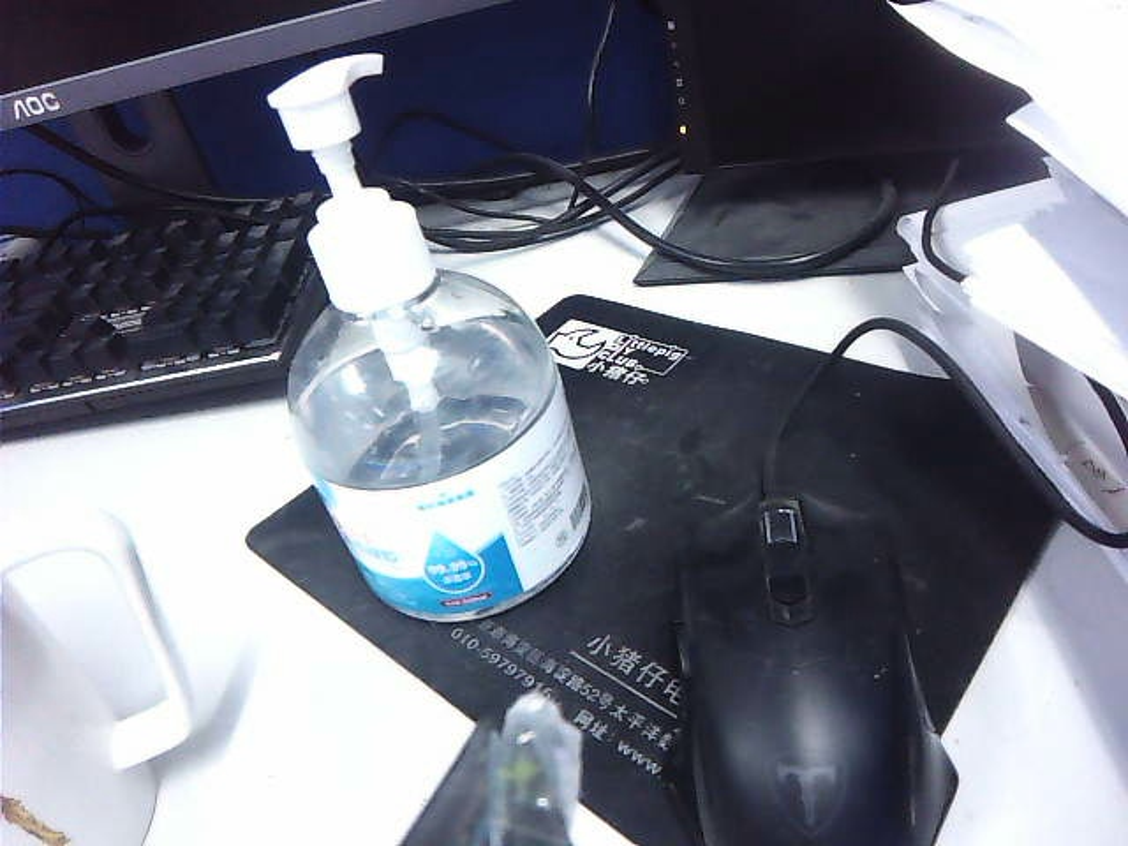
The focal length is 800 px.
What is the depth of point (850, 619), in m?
0.197
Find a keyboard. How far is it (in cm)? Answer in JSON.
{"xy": [170, 309], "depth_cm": 40.4}
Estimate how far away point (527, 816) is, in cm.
7.9
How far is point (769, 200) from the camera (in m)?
0.447
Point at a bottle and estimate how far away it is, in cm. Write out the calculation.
Position in the image: (429, 409)
Edge pixels: (283, 86), (516, 604)
Span in the image = sqrt((516 - 283)^2 + (604 - 86)^2) = 568 px
Actual span: about 16.3 cm
Depth = focal length * actual span / span in the image = 800 * 16.3 / 568 = 23.0 cm
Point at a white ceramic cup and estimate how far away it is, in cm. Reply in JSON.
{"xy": [76, 776], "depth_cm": 20.3}
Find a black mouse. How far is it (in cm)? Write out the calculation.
Position in the image: (813, 748)
Edge pixels: (684, 676), (913, 669)
Span in the image = sqrt((913 - 684)^2 + (676 - 669)^2) = 229 px
Actual span: about 5.4 cm
Depth = focal length * actual span / span in the image = 800 * 5.4 / 229 = 18.9 cm
